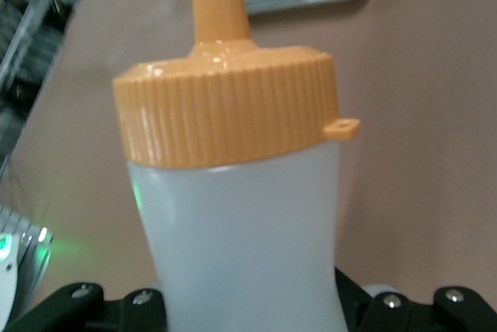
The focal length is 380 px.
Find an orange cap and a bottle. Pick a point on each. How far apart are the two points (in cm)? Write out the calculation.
Orange cap: at (237, 102), depth ~ 7.4 cm
Bottle: at (233, 127), depth ~ 7.5 cm
Offset across the image ~ 0.5 cm
Depth offset = 7.5 - 7.4 = 0.1 cm
Straight-line distance = sqrt(offset across the image**2 + depth offset**2) = sqrt(0.5**2 + 0.1**2) = 0.5 cm
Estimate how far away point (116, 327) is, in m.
0.098
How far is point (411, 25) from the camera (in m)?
0.302
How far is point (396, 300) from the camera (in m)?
0.110
